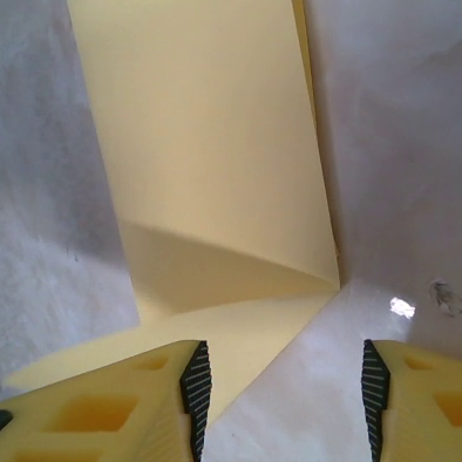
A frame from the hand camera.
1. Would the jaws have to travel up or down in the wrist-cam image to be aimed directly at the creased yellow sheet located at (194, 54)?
up
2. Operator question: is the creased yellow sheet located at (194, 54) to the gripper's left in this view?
yes
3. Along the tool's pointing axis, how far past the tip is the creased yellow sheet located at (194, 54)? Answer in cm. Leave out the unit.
5.9
